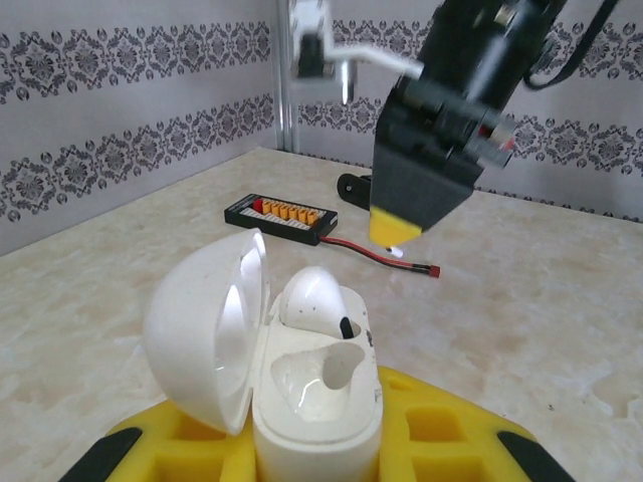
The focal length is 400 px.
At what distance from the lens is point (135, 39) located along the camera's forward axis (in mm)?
556

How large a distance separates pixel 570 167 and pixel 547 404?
0.48m

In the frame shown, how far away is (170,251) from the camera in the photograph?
486 mm

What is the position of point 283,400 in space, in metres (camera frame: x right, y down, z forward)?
(-0.005, 0.024, 0.060)

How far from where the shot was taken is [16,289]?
0.42 meters

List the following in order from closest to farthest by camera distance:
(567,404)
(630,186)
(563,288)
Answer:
1. (567,404)
2. (563,288)
3. (630,186)

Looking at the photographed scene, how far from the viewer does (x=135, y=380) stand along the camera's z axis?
12.51 inches

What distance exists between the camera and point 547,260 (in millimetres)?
462

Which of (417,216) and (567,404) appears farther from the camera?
(567,404)

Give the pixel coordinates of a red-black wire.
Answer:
[387, 256]

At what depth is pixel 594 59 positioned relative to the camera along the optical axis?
557 mm

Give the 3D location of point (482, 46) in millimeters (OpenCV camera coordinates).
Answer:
(83, -97, 193)

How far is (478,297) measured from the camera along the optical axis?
15.89 inches

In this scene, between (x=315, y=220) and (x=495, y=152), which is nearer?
(x=495, y=152)

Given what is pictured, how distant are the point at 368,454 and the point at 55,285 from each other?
472mm

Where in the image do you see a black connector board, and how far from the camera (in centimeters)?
[282, 213], 52.8 centimeters

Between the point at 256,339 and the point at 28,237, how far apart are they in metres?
0.56

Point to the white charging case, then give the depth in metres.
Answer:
(313, 386), 0.066 metres

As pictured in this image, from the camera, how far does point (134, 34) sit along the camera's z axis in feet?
1.81

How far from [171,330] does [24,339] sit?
1.300ft
